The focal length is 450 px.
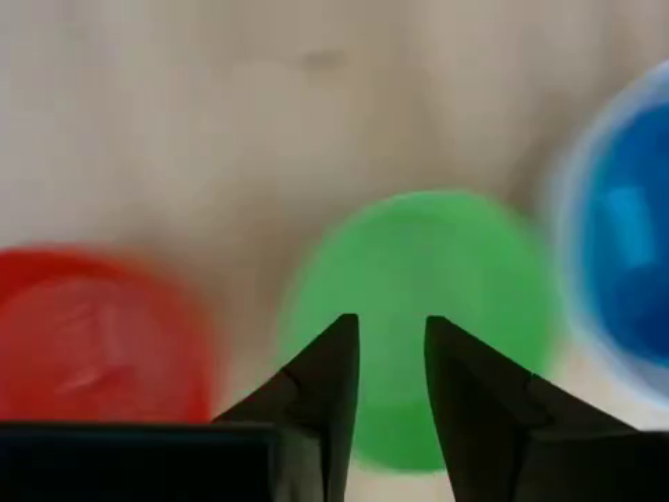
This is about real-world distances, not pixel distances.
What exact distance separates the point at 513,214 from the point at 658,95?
8.8cm

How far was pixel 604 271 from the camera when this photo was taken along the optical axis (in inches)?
9.44

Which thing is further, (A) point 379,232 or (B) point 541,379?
(A) point 379,232

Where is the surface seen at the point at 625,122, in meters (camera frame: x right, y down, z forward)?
(0.146, -0.065, 0.220)

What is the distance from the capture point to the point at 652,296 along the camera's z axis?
24.1 centimetres

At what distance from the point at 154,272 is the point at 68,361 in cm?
5.4

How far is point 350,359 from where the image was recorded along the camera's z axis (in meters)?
0.081

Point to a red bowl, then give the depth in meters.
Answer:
[53, 342], 0.203 meters

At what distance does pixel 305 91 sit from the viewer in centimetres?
21.5

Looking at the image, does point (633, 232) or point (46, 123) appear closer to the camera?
point (46, 123)

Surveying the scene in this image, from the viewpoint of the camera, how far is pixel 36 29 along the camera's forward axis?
0.640 ft

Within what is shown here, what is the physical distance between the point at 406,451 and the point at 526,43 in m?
0.215

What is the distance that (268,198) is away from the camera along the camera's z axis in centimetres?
21.6

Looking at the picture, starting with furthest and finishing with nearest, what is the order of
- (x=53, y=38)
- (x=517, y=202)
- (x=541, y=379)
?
(x=517, y=202) > (x=53, y=38) > (x=541, y=379)

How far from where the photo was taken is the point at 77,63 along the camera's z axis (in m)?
0.198

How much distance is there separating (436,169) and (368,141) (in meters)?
0.038

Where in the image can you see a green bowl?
(421, 314)

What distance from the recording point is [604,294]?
238 mm

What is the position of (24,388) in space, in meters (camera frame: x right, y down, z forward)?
(-0.137, 0.061, 0.201)
